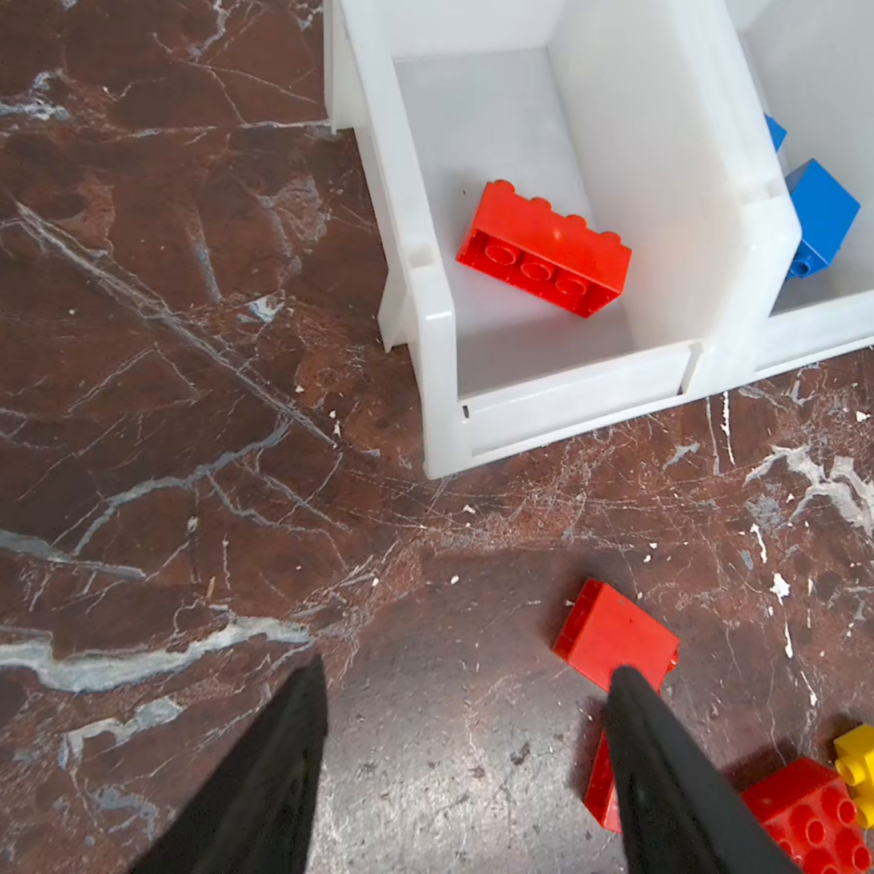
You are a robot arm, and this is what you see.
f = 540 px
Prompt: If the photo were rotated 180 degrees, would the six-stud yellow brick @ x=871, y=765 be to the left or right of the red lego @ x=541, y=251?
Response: left

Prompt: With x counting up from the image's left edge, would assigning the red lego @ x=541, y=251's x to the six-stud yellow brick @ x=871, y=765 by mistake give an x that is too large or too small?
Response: too small

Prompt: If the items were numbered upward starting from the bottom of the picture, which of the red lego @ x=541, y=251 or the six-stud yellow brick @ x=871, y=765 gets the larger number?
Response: the red lego

